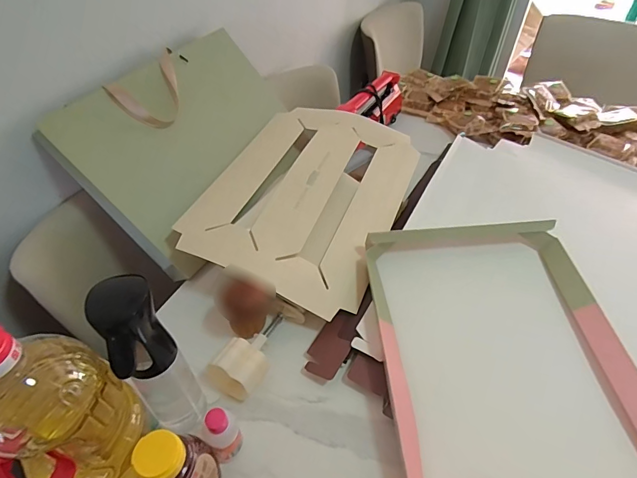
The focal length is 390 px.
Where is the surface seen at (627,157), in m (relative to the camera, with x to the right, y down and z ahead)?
(0.679, -0.179, 0.859)

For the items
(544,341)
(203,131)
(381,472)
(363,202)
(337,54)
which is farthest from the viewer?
(337,54)

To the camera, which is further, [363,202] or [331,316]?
[363,202]

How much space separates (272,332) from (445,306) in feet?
0.899

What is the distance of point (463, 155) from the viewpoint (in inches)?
30.90

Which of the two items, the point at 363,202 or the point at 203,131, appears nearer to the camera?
the point at 363,202

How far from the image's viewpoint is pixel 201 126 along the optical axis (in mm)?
747

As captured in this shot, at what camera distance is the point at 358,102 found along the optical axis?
84.7 cm

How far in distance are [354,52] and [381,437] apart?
1.286m

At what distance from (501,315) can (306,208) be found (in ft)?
1.123

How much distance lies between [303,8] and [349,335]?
37.50 inches

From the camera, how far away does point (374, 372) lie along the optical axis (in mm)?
526

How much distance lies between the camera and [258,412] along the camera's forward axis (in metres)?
0.509

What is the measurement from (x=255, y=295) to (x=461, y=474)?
15.30 inches

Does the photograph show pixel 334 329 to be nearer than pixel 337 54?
Yes

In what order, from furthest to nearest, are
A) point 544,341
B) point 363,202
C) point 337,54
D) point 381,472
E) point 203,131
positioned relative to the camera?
point 337,54 > point 203,131 > point 363,202 > point 544,341 > point 381,472

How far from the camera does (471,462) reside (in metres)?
0.556

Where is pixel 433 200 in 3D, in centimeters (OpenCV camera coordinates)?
(20.9, -6.9, 70.9)

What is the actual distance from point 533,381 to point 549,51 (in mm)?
1327

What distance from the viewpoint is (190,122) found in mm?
722

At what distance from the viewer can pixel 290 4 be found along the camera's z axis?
105.1cm

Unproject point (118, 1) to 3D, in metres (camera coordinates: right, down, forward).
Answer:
(-0.309, -0.366, 0.603)

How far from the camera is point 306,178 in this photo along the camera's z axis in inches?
26.11
